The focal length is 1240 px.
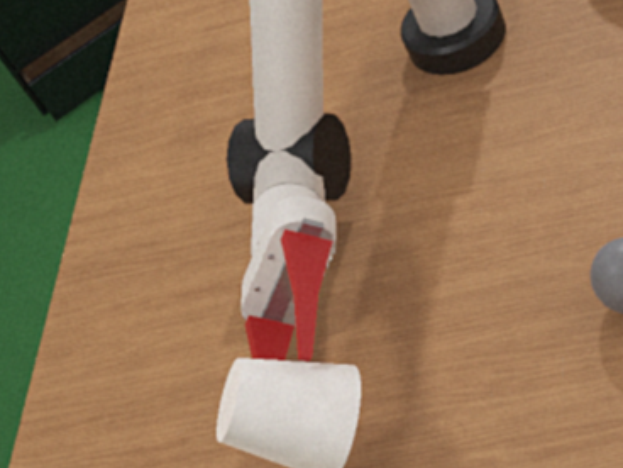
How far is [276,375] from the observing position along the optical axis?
83.6cm

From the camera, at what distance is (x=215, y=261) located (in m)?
1.129

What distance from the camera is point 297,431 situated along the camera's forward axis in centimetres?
82.6

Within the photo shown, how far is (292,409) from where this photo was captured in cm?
82.6

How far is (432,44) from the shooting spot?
1149 millimetres

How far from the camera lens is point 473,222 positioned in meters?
1.039

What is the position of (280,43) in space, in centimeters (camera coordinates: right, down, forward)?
(-2.5, -15.1, 98.4)

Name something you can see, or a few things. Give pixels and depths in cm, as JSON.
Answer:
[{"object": "cup", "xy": [292, 412], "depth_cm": 82.6}]

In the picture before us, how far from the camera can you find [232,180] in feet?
3.499

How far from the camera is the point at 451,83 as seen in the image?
3.799 feet

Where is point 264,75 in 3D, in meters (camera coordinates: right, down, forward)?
(-0.038, -0.128, 1.007)
